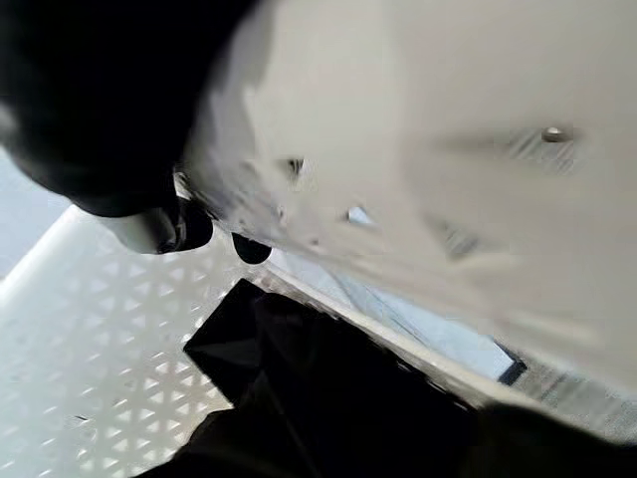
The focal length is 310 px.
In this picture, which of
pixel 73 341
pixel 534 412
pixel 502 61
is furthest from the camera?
pixel 73 341

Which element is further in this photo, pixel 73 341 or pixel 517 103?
pixel 73 341

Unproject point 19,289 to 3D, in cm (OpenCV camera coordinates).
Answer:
(-13.5, 1.7, 15.0)

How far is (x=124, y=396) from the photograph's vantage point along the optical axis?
173mm

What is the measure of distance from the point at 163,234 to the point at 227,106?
0.121 feet

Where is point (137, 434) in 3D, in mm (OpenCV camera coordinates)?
(-92, 101, 176)

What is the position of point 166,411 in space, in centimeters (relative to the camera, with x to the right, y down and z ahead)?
(-7.8, 9.0, 18.0)

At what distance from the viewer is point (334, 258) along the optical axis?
8.1cm

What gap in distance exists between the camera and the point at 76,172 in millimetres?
49

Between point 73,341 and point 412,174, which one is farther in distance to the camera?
point 73,341

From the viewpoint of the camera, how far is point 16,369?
0.507 feet

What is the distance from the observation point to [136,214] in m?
0.07

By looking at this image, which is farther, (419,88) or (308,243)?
(308,243)

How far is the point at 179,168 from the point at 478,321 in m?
0.08

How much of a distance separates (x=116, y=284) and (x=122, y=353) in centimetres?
3.8

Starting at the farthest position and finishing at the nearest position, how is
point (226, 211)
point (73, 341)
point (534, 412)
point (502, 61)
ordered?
1. point (73, 341)
2. point (226, 211)
3. point (534, 412)
4. point (502, 61)

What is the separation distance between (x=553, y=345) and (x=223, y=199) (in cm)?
8.0

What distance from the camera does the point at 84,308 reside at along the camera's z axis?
0.516 ft

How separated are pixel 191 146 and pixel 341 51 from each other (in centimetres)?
4.2

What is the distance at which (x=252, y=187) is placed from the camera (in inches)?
2.95

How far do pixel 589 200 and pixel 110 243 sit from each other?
0.17 m

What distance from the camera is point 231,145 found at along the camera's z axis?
65mm

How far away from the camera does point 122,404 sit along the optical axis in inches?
6.79
